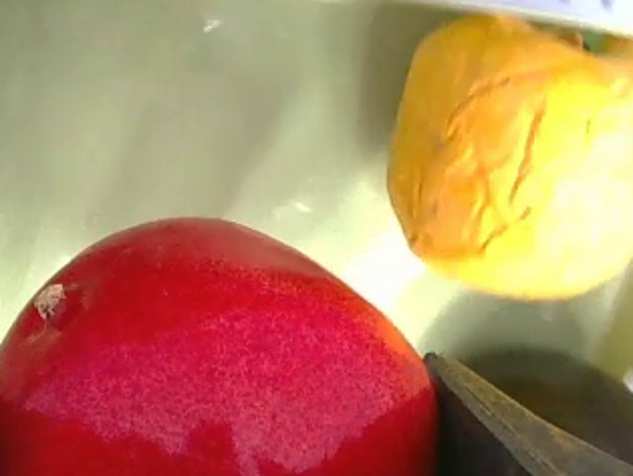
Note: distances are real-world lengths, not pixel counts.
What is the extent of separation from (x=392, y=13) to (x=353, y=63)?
14mm

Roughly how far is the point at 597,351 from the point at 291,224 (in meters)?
0.102

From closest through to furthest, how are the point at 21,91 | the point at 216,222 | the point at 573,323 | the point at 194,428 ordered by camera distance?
the point at 194,428 → the point at 216,222 → the point at 21,91 → the point at 573,323

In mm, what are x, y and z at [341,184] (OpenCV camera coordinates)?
(6, -13, 201)

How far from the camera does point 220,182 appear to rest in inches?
7.61

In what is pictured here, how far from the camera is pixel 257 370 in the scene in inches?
4.09

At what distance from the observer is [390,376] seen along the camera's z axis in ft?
0.378

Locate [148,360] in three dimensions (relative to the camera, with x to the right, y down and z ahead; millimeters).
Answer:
(-22, 16, 102)

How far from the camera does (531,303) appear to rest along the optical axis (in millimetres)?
230

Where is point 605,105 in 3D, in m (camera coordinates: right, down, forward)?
(0.052, -0.024, 0.152)

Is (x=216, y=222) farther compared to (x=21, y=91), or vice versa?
(x=21, y=91)

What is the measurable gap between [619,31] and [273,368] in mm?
66

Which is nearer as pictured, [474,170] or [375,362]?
[375,362]

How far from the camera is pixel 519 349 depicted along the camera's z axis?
23.4cm

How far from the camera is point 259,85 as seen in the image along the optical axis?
0.186 metres

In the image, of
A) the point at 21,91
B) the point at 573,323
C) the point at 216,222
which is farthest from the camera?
the point at 573,323

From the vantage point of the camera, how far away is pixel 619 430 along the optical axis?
0.192 m

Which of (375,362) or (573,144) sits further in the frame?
(573,144)

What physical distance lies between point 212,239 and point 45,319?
27 millimetres

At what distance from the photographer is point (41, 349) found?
106 millimetres

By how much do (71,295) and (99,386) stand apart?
0.016m

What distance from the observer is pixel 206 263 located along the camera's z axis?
112 millimetres

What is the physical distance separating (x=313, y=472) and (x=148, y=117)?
106 millimetres
